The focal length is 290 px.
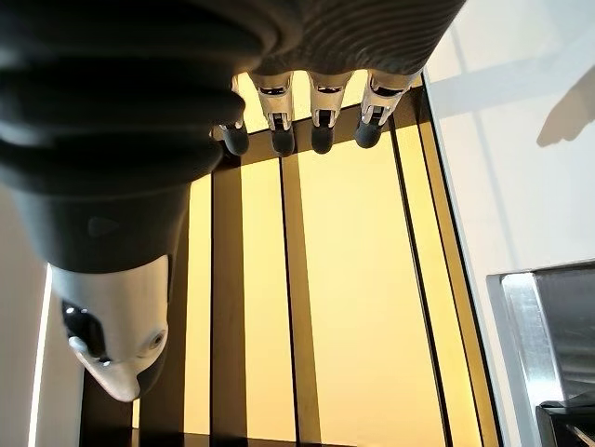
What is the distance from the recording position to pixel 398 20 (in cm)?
7.0

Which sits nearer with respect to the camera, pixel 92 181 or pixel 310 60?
pixel 92 181

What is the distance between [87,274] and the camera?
65mm

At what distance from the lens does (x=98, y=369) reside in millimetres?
80

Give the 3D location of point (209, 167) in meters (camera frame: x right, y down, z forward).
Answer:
(-0.017, -0.016, 0.067)

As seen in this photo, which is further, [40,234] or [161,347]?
[161,347]

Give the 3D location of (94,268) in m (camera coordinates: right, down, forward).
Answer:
(-0.042, 0.007, 0.065)

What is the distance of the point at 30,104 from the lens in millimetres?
47

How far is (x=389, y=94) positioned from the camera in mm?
118

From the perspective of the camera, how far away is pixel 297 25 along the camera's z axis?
0.206ft

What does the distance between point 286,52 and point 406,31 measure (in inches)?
1.18

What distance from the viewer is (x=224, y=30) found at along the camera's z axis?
5.2 centimetres

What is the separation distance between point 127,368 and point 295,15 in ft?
0.32

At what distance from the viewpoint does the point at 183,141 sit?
0.199 feet

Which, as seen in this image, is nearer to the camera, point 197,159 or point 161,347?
point 197,159

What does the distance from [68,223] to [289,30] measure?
0.06m

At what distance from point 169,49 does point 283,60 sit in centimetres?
4.4

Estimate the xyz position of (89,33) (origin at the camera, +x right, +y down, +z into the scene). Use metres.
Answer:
(-0.029, -0.031, 0.044)

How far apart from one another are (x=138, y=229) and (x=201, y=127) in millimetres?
26

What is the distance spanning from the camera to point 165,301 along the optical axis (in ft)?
0.27
